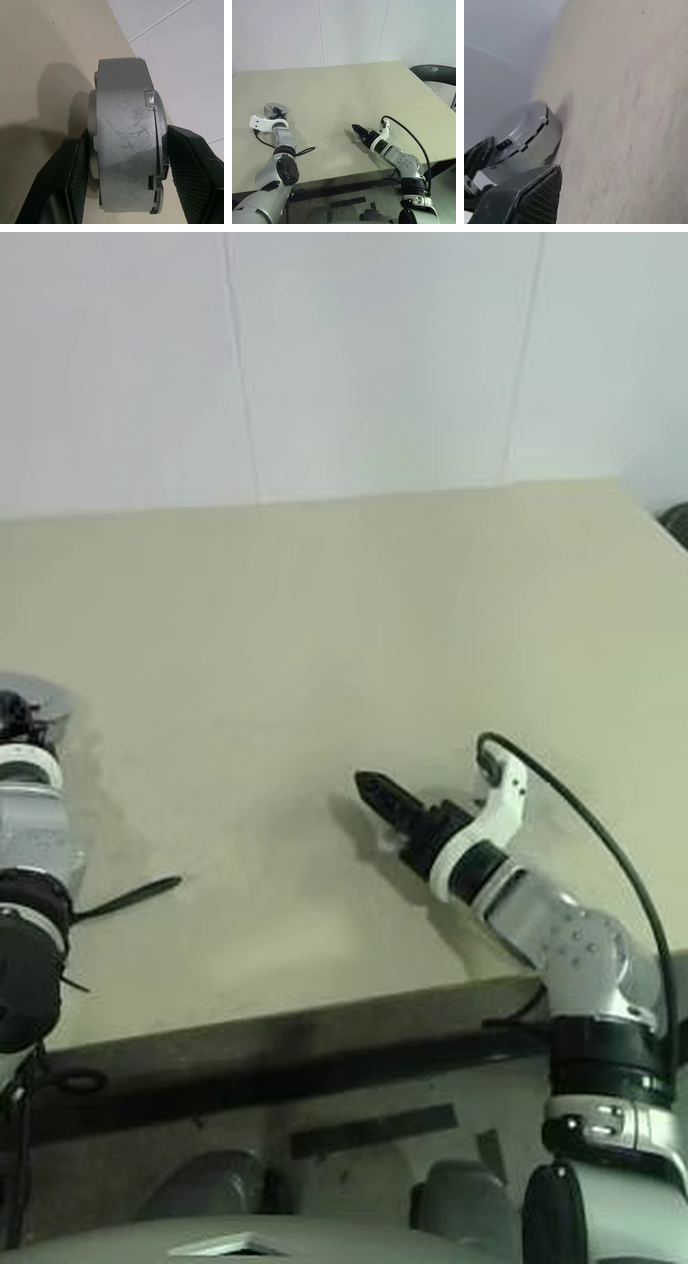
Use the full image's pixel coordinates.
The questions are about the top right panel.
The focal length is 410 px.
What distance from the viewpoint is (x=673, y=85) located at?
0.648ft

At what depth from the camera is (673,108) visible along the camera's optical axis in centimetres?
18.8

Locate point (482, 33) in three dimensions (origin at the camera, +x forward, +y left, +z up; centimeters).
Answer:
(88.4, 18.4, 15.6)

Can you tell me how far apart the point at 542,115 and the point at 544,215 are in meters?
0.29

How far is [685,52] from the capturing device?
0.20 m

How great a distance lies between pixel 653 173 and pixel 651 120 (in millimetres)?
32

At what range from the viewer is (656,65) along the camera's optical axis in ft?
0.75

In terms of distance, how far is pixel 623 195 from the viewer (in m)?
0.21

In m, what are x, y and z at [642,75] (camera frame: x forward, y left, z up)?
(0.244, -0.039, 0.021)

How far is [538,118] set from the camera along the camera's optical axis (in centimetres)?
38.0

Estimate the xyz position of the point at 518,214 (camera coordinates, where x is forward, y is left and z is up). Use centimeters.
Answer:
(7.4, 1.0, -1.8)

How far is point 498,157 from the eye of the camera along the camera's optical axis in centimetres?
38.4

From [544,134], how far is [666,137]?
0.20 meters

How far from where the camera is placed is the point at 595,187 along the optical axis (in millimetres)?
249

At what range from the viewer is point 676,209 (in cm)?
15.8
